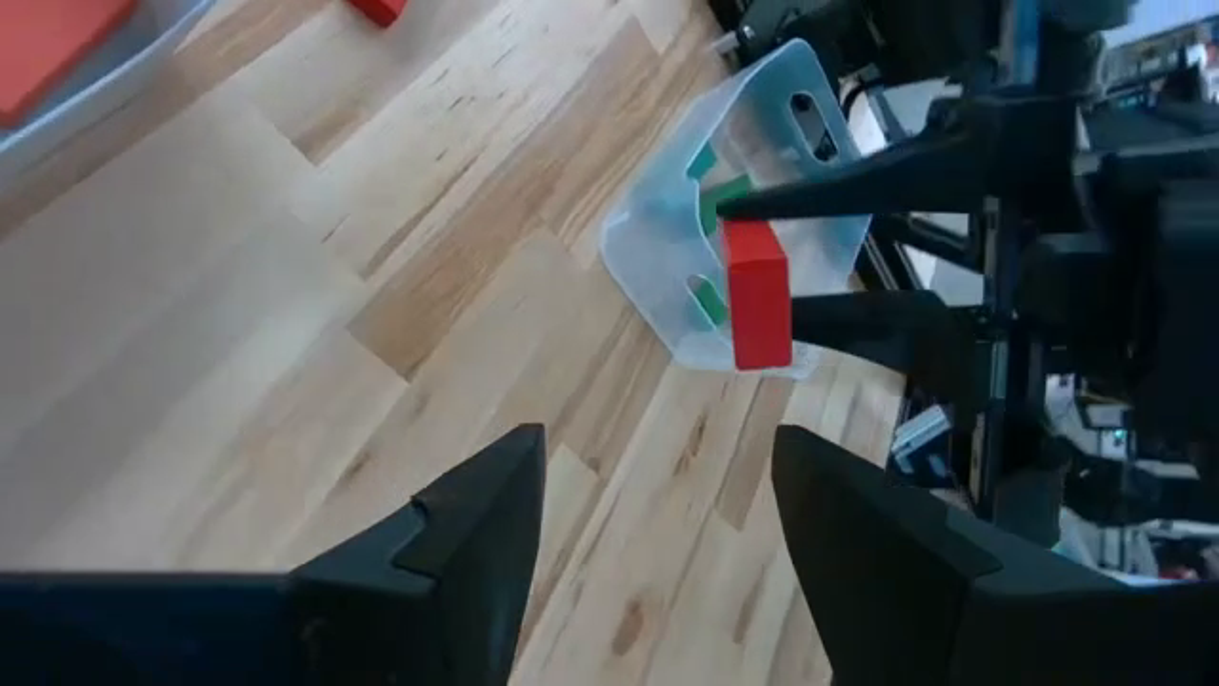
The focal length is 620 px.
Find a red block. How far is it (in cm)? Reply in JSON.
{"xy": [759, 288], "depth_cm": 18.0}
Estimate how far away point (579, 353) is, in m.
0.35
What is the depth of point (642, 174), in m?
0.40
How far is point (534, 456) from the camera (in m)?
0.09
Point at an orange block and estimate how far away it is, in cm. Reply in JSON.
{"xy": [44, 54], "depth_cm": 18.8}
